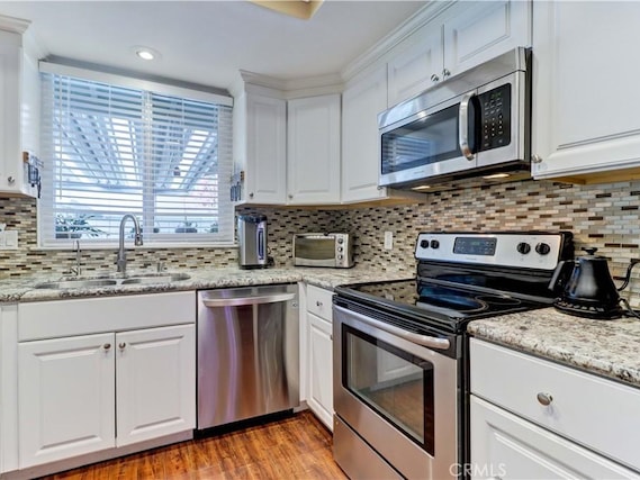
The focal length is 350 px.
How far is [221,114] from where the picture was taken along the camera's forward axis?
103 inches

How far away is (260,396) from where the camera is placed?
6.59ft

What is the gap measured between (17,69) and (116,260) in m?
1.13

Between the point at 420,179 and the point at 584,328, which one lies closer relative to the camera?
the point at 584,328

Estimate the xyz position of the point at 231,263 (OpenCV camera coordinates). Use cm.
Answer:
(-66, 17, 256)

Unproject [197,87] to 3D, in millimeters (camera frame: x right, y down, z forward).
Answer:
(-895, -1114, 2495)

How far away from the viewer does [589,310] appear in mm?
1127

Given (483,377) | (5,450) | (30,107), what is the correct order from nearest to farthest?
(483,377), (5,450), (30,107)

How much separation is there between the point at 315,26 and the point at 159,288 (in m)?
1.58

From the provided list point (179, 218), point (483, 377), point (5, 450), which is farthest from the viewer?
point (179, 218)

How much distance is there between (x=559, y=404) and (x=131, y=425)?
1815 mm

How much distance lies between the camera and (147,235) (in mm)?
2366

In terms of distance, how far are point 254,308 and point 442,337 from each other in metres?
1.14

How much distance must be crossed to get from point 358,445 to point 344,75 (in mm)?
2132

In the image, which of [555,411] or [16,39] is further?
[16,39]

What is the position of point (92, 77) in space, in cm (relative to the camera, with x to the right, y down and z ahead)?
(-145, -104, 215)

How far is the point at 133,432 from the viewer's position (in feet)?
5.60

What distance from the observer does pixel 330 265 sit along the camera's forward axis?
2476 mm

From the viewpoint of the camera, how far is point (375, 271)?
7.60ft

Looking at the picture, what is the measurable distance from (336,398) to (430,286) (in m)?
0.73

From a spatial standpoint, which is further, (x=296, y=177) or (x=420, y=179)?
(x=296, y=177)

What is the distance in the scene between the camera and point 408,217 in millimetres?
2233

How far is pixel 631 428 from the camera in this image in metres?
0.75
